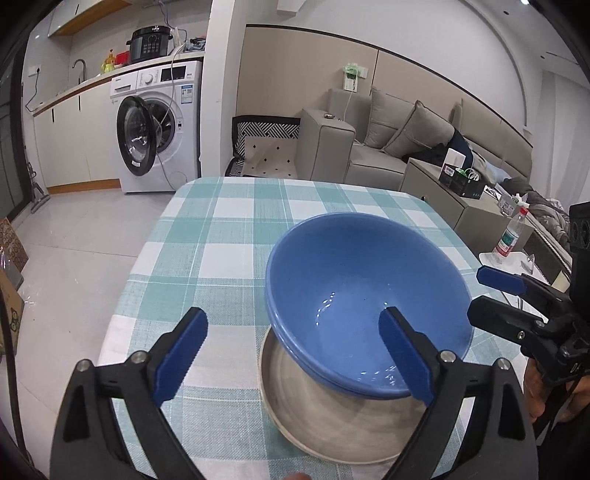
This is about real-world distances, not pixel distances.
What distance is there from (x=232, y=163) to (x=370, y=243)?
159.5cm

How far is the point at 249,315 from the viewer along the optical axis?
25.6cm

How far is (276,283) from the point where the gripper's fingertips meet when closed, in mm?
28

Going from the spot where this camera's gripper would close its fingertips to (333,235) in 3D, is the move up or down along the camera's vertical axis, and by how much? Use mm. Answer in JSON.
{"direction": "up", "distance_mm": 45}

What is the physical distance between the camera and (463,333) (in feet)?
0.409

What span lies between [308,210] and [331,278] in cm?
26.7

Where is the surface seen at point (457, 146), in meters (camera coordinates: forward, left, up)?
(1.153, -1.137, 0.686)

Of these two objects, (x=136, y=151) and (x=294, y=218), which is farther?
(x=136, y=151)

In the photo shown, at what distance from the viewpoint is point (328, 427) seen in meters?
0.149

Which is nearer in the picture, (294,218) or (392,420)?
(392,420)

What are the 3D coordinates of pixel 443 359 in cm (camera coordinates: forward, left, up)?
(6.4, -5.7, -4.3)

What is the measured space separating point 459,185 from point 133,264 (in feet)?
4.393

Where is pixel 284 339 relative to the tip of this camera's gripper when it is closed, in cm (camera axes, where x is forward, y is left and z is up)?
(-1.4, 0.5, -1.7)

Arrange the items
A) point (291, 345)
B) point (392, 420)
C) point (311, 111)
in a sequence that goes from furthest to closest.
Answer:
point (311, 111) → point (392, 420) → point (291, 345)

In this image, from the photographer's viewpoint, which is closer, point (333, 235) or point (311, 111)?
point (333, 235)

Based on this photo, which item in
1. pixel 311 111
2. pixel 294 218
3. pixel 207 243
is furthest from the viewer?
pixel 311 111

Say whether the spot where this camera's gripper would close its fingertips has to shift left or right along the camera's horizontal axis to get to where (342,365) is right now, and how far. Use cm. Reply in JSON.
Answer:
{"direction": "right", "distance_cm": 4.1}

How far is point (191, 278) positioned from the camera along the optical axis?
28.4cm

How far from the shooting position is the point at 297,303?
179 millimetres

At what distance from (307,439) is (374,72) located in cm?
205.7

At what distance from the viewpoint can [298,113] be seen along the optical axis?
61.66 inches

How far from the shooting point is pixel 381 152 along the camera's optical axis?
1385 mm

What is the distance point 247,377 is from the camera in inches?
7.70

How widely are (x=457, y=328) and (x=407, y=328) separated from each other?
96mm

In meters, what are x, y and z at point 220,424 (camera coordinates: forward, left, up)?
(0.152, 0.067, -0.164)

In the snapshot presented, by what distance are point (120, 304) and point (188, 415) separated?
170 mm

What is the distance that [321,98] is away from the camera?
1487 millimetres
